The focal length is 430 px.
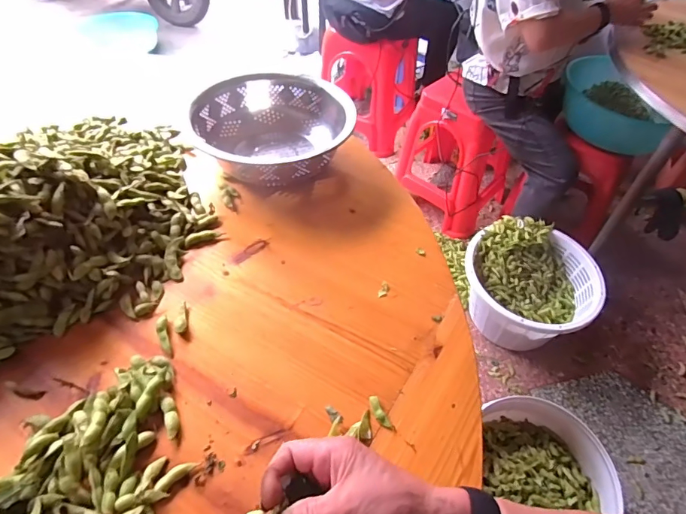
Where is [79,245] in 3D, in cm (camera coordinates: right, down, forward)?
(-29.3, -1.3, 51.8)

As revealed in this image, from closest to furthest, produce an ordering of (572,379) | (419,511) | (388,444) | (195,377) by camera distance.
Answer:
(419,511)
(388,444)
(195,377)
(572,379)

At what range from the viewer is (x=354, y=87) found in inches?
88.03

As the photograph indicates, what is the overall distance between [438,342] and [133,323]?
1.112 ft

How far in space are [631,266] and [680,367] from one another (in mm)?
401

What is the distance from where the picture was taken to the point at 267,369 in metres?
0.465

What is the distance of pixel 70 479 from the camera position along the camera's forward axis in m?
0.388

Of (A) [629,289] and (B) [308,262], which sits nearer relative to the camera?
(B) [308,262]

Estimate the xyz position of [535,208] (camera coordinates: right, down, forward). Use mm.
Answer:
(647, -162, 1396)

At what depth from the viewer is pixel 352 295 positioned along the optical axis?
0.530m

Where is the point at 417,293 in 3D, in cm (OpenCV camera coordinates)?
(9.5, 4.6, 53.6)

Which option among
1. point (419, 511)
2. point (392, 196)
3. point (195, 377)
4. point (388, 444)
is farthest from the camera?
point (392, 196)

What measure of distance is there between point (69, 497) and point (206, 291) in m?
0.226

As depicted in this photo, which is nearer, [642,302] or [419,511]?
[419,511]

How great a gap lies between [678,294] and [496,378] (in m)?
0.917

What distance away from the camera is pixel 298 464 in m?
0.338

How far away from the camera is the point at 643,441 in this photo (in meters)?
1.189

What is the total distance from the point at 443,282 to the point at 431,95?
3.587 ft

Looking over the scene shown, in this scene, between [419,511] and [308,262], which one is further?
[308,262]

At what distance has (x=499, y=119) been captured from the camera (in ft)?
4.243

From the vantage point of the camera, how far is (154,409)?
0.434 m

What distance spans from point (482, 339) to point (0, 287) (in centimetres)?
120.7

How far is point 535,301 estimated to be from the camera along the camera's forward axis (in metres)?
1.272
